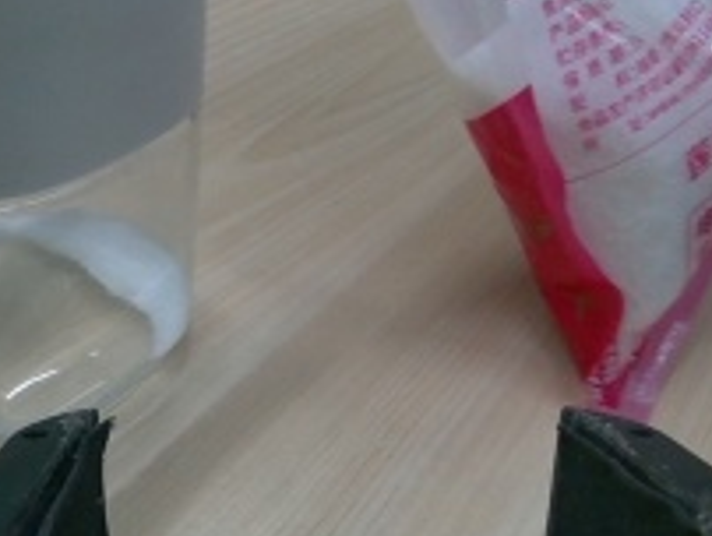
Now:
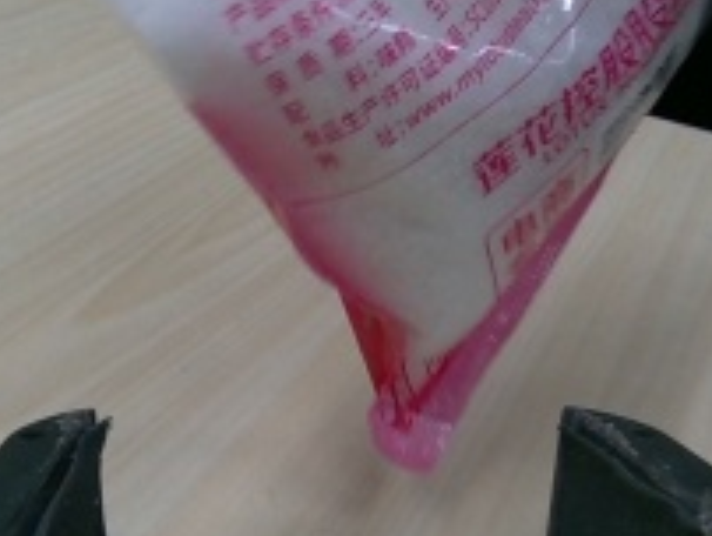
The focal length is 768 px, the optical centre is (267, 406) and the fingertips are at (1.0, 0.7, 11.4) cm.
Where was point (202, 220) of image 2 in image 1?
[349, 84]
